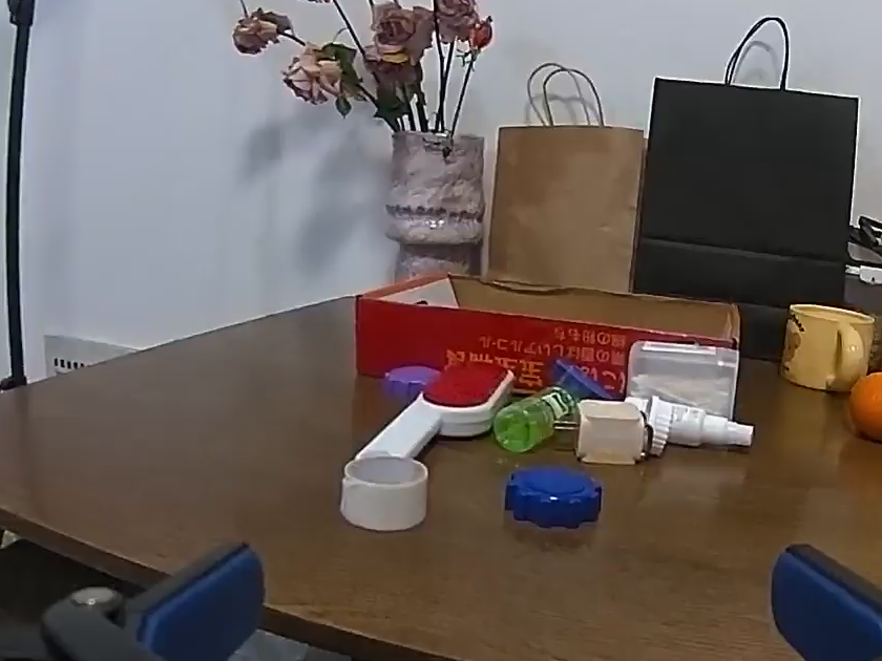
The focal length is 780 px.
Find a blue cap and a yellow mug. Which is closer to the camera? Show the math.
Blue cap: at (549, 496), depth ≈ 41.5 cm
Yellow mug: at (830, 340), depth ≈ 75.1 cm
Comparison: 41.5 < 75.1
Closer to the camera: blue cap
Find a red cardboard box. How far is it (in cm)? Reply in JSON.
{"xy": [426, 321], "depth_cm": 66.0}
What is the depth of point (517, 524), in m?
0.413
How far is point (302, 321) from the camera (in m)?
0.915
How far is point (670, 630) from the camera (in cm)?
31.8
